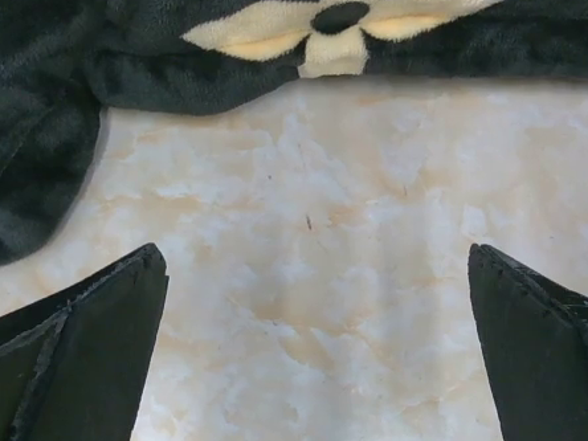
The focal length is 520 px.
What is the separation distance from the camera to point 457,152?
11.37 inches

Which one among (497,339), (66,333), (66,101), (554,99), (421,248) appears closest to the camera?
(66,333)

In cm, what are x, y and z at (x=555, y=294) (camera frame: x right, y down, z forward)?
(5.3, 1.5, 10.4)

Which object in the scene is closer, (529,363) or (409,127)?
(529,363)

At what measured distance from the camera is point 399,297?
269 mm

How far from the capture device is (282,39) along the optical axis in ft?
0.792

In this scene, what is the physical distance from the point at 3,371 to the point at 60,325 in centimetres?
1.7

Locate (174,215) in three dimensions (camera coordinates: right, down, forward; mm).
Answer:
(-65, -3, 284)

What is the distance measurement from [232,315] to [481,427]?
0.134 meters

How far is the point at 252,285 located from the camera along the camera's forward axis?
273 millimetres

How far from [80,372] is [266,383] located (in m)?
0.170

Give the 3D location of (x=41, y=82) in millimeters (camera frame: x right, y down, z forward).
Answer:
(-114, -62, 233)

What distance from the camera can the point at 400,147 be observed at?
29.0 centimetres

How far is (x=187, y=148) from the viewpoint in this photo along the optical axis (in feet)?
0.965

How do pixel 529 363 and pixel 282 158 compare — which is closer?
pixel 529 363

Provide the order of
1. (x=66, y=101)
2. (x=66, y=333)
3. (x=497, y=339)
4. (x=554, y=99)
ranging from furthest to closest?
(x=554, y=99) > (x=66, y=101) > (x=497, y=339) > (x=66, y=333)

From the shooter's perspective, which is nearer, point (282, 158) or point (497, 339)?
point (497, 339)

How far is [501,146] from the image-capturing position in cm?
28.9

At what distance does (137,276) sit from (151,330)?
0.064 feet

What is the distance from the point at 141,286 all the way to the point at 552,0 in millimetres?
217

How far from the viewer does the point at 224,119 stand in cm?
29.8

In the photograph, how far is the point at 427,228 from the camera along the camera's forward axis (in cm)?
27.8

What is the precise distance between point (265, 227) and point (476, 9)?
0.150 m
